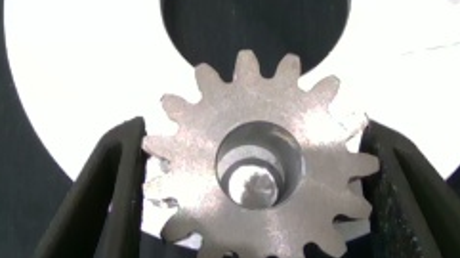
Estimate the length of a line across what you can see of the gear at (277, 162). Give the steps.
Physical size ≈ 3.4 cm
Edges: (168, 200), (352, 138)
Size in pixels = √((352 - 168)² + (200 - 138)²) = 194 px
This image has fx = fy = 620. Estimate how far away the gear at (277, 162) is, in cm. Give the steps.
Distance = focal length × physical size / size in pixels = 620 × 3.4 / 194 = 10.9 cm
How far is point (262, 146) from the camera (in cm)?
11.5
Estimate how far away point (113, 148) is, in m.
0.108
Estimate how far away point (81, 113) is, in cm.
16.7
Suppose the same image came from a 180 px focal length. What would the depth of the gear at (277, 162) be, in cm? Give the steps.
Distance = focal length × physical size / size in pixels = 180 × 3.4 / 194 = 3.2 cm
